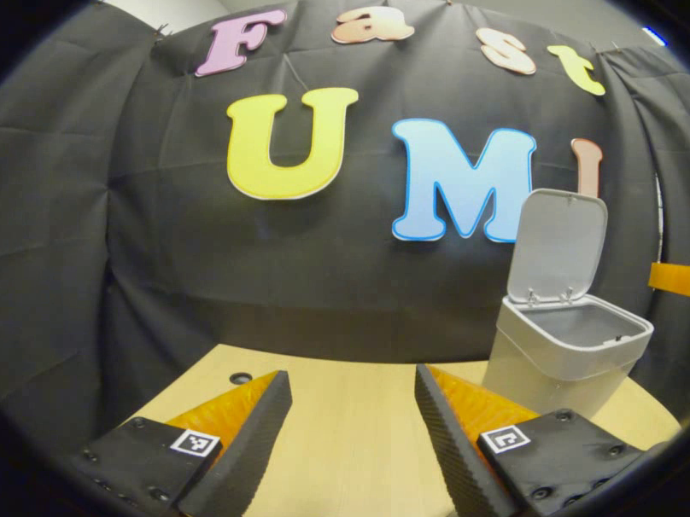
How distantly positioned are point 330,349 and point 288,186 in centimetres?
48.0

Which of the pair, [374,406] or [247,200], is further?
[247,200]

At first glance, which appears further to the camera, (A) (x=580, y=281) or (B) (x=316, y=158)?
(B) (x=316, y=158)

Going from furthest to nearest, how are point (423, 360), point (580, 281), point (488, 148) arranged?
point (423, 360) > point (488, 148) > point (580, 281)

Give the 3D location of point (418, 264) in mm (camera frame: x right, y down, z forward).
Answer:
(169, 17, 608)

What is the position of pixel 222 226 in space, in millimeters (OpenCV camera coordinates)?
(-316, -92, 649)

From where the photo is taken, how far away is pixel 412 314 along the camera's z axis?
629 mm

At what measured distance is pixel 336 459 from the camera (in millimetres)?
341

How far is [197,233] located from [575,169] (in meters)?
1.005

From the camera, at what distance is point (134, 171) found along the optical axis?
651mm

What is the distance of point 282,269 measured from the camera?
65.2 cm

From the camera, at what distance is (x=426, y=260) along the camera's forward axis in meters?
0.601

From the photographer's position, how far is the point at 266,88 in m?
0.592

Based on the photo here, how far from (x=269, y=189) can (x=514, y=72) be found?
2.510ft

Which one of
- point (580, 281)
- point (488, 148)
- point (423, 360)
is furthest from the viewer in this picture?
point (423, 360)

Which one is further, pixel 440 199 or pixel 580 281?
pixel 440 199

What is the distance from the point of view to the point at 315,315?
26.53 inches

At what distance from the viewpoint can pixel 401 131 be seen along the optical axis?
567 millimetres

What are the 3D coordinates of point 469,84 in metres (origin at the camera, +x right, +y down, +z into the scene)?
(0.318, -0.512, 0.515)

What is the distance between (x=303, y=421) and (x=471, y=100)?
0.906m

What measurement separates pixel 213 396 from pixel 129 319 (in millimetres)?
525

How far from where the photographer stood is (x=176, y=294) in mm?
696

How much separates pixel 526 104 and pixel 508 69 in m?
0.146
